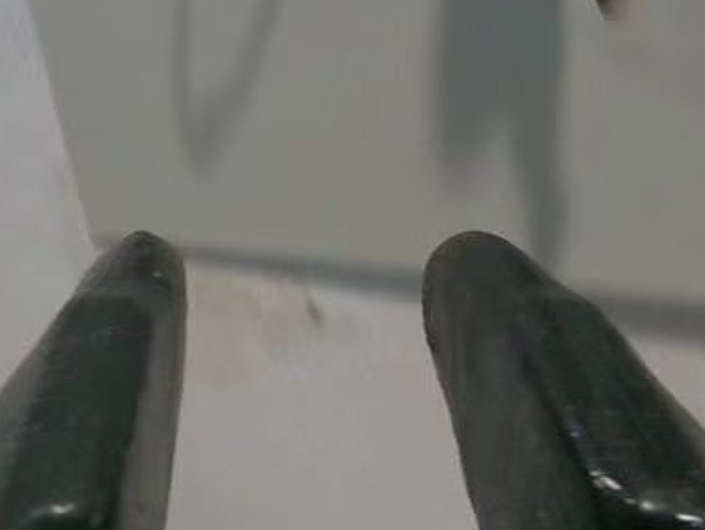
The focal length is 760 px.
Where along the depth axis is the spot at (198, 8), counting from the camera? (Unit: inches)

The spot at (198, 8) sits about 6.9 inches away.

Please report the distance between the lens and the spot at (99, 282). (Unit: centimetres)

The spot at (99, 282) sits about 7.7 centimetres away.

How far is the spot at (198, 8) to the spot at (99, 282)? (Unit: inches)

Roughly 4.6 inches in a straight line.

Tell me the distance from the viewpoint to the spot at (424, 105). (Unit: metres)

Estimated at 0.156 metres.

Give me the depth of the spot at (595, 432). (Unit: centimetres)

6.5 centimetres.

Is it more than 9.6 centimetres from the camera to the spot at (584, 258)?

Yes

